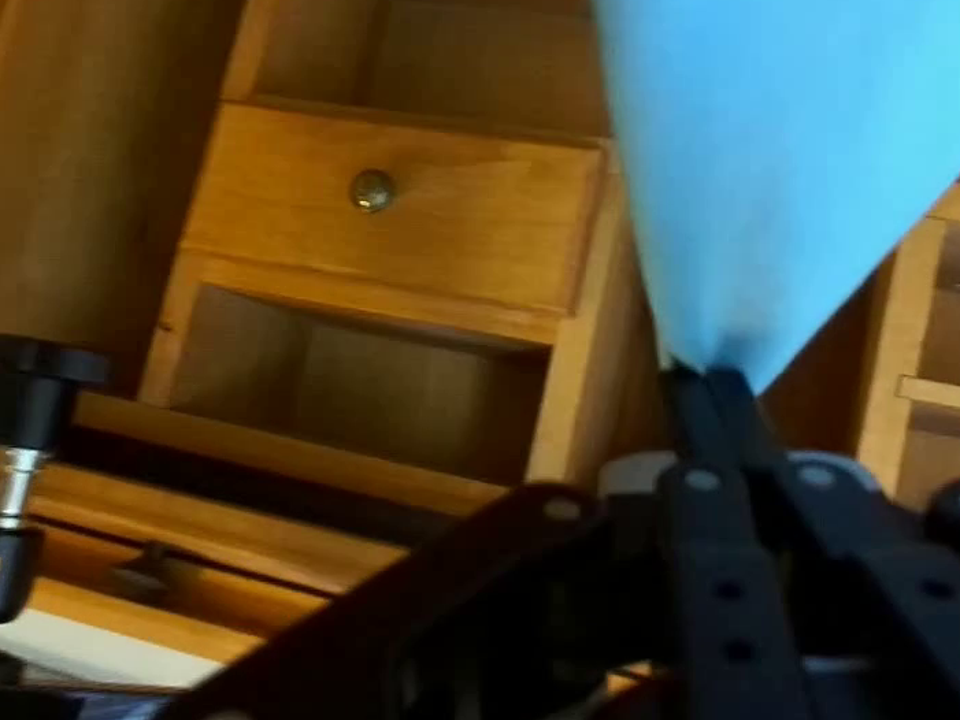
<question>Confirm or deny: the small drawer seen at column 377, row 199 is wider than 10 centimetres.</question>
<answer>nope</answer>
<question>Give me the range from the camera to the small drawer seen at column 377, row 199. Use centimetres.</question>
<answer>47.3 centimetres</answer>
